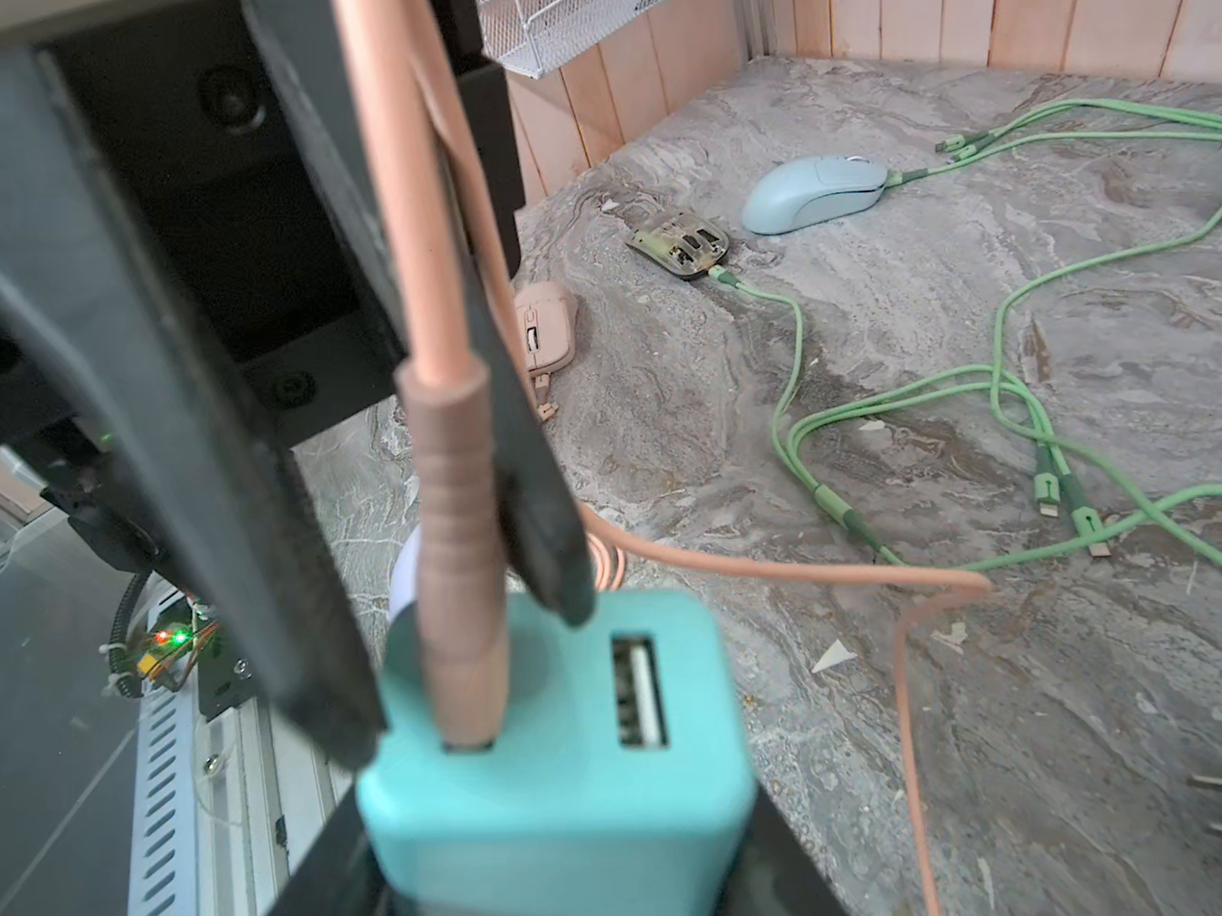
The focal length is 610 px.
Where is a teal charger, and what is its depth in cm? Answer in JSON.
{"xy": [554, 844], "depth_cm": 6.3}
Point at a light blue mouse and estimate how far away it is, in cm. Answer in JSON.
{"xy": [816, 190], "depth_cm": 48.0}
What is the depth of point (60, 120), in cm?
6.7
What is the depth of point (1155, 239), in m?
0.362
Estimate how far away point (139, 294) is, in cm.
6.3
